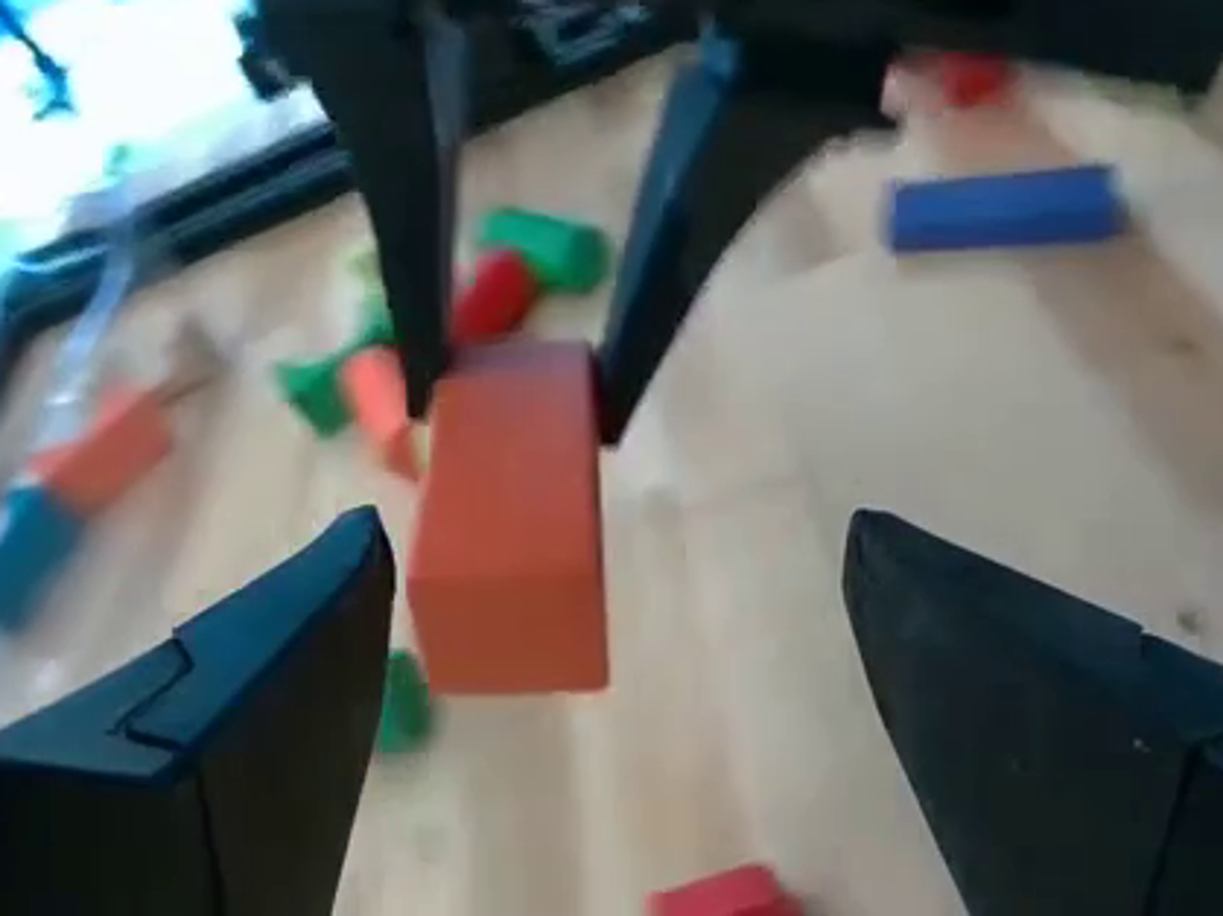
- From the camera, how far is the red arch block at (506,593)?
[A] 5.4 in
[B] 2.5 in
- A
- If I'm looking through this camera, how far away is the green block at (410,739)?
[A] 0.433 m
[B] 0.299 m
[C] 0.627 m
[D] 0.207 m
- B
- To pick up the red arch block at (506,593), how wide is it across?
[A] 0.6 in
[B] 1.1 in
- B
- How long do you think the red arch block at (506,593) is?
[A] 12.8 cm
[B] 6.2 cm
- B
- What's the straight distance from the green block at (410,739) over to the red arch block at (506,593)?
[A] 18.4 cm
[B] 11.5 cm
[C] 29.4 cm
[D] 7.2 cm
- A
